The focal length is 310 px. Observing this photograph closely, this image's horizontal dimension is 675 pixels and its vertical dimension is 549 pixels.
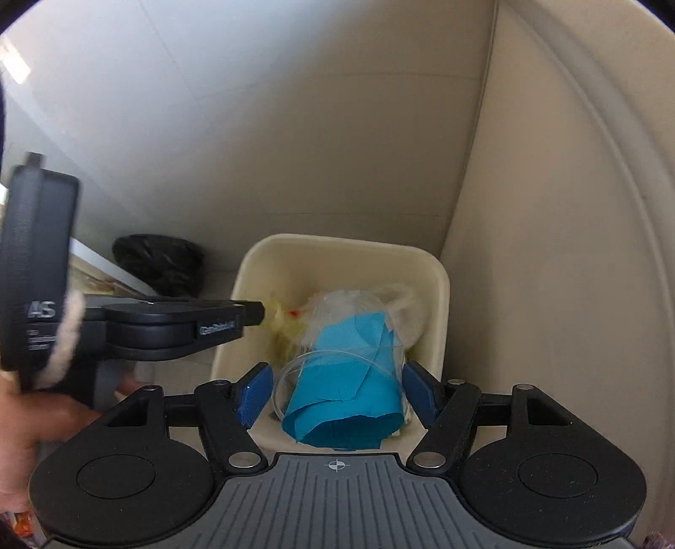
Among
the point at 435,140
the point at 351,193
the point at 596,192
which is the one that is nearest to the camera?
the point at 596,192

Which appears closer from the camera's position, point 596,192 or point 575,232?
point 596,192

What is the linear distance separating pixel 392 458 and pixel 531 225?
20.9 cm

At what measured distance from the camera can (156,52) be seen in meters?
0.249

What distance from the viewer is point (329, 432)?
111mm

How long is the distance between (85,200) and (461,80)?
2.423ft

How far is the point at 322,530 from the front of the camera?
0.040m

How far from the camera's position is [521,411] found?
0.071m

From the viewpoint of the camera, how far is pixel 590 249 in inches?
4.86

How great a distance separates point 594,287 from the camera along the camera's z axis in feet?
0.390

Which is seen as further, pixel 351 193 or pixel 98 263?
pixel 98 263

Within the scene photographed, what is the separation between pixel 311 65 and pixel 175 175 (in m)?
0.307

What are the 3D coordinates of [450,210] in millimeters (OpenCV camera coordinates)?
(182, -105, 481)

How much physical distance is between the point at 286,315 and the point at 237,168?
0.775 ft

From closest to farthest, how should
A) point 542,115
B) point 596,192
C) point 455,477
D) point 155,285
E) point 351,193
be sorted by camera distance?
point 455,477 → point 596,192 → point 542,115 → point 351,193 → point 155,285

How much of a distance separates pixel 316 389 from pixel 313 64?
31.5 cm

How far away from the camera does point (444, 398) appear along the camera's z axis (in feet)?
0.313

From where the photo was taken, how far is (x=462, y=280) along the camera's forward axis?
0.417m

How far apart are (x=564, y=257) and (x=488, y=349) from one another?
0.530ft

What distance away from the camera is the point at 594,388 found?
0.350 feet

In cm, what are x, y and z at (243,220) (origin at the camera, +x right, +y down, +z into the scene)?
(-17.8, -10.3, 57.9)

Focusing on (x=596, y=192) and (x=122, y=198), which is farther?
(x=122, y=198)

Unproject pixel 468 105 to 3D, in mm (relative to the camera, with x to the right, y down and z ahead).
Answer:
(147, -194, 301)
